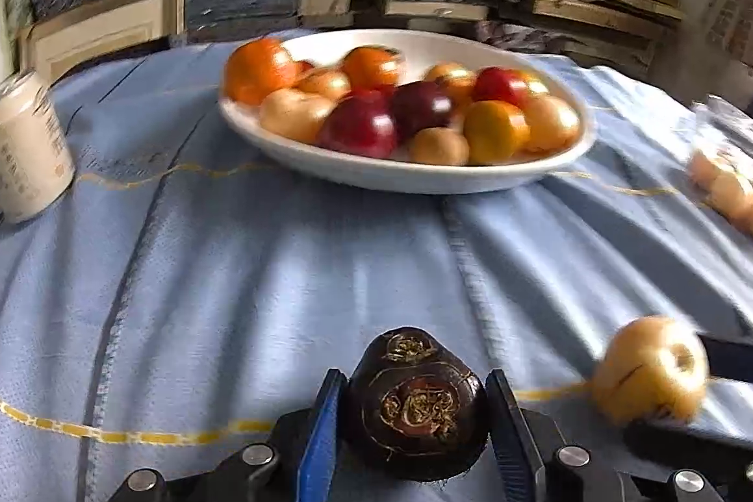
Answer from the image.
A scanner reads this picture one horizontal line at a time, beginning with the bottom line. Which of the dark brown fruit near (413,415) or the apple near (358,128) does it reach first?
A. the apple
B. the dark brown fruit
B
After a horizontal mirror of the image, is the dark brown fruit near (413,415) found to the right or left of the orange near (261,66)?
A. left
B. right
A
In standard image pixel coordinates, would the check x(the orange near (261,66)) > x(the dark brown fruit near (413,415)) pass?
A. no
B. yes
A
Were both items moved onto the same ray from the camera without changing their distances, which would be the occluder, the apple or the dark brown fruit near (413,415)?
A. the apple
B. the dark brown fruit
B
